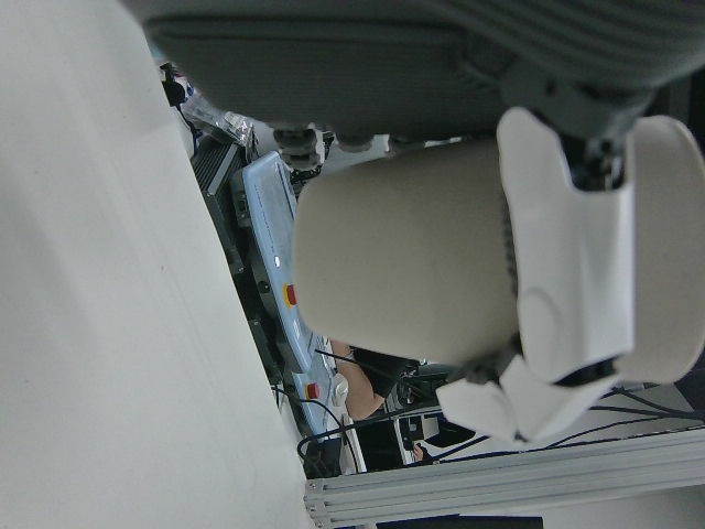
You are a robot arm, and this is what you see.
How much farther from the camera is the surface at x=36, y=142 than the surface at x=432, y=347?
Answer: 17.7 cm
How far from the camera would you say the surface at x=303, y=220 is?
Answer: 12.3 cm
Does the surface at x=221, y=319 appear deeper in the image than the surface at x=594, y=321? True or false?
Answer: True
